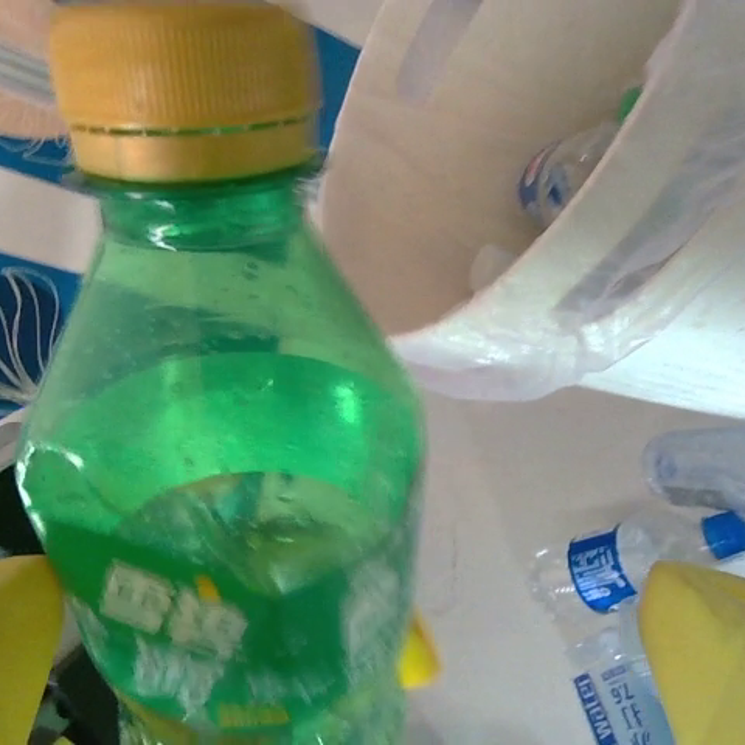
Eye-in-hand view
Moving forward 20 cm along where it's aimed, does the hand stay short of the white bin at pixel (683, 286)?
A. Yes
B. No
B
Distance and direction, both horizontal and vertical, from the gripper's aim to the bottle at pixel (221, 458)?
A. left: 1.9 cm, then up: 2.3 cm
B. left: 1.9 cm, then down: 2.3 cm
A
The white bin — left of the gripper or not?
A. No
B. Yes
A
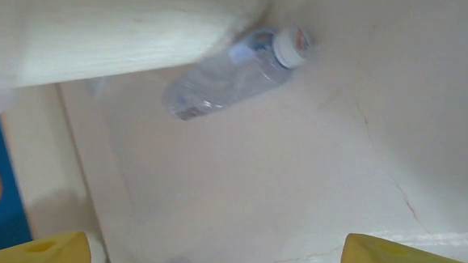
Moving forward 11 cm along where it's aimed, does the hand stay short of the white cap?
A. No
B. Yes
B
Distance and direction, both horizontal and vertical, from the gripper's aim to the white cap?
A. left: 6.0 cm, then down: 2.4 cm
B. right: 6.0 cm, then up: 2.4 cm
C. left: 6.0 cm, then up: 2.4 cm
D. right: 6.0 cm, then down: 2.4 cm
B
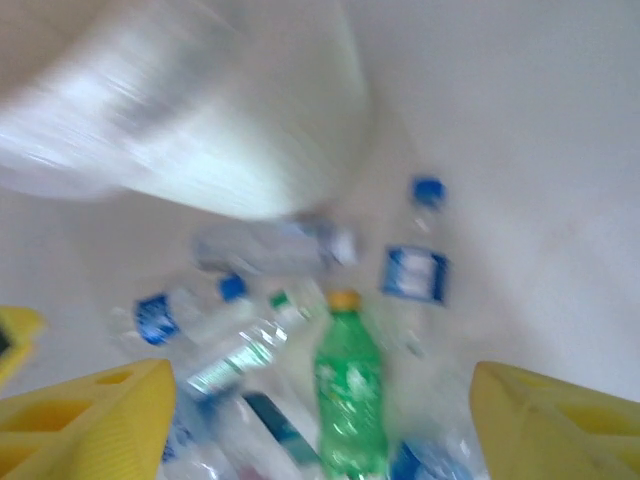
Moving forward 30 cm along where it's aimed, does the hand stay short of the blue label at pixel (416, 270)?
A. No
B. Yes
A
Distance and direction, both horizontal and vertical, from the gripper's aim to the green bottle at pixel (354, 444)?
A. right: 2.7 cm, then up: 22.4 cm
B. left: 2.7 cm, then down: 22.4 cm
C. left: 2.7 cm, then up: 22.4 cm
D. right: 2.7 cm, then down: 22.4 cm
D
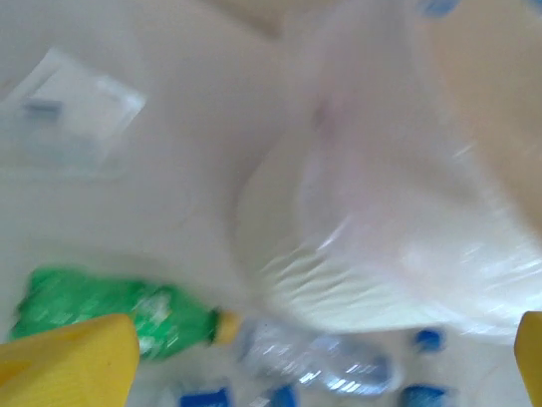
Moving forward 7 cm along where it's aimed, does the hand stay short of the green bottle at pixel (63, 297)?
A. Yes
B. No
A
